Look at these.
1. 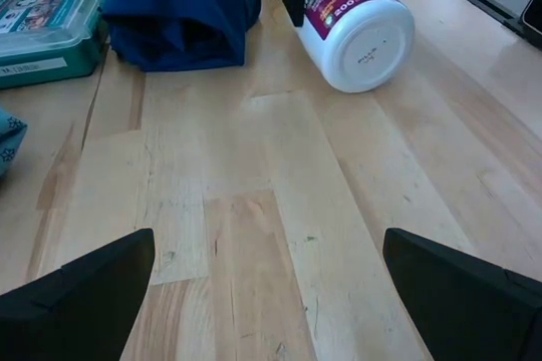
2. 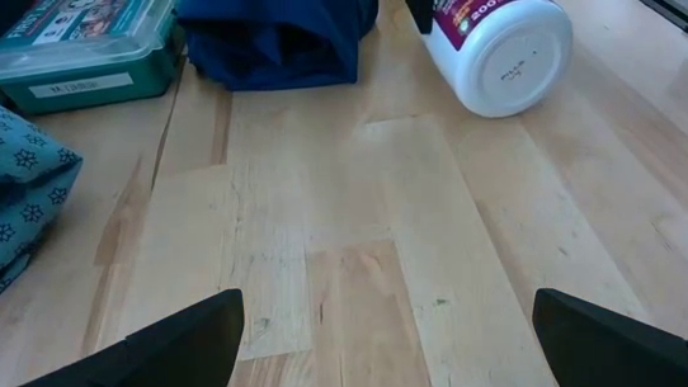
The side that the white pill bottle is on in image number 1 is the right.
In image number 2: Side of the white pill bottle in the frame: right.
